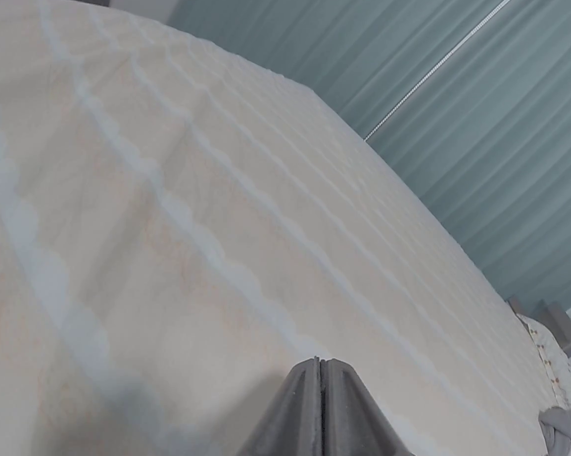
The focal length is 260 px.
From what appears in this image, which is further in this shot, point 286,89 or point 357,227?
point 286,89

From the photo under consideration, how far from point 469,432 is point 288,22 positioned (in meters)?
1.656

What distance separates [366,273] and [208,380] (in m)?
0.181

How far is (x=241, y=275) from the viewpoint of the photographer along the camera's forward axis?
14.3cm

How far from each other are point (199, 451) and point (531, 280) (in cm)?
182.4

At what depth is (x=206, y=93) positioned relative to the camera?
0.935ft

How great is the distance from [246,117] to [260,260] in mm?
221

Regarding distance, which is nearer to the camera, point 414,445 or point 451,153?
point 414,445

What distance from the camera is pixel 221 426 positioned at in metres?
0.083

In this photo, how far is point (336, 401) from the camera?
6.5cm

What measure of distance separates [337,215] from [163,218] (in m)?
0.193

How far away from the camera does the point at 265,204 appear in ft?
0.678

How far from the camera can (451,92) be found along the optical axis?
3.171ft

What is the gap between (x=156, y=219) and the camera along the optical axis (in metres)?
0.131

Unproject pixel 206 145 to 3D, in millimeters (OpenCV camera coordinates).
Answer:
(-68, -69, 209)

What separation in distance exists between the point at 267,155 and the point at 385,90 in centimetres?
112.1

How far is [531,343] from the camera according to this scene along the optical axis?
724mm

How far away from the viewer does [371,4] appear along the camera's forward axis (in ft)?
3.167

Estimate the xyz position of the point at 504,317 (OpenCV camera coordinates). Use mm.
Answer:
(716, 300, 630)

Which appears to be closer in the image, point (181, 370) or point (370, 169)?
point (181, 370)

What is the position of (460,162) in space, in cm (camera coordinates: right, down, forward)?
(84.7, -32.9, 105.5)

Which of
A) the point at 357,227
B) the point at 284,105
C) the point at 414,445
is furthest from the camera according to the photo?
the point at 284,105

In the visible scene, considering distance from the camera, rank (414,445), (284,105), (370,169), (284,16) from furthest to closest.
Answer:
(284,16)
(370,169)
(284,105)
(414,445)
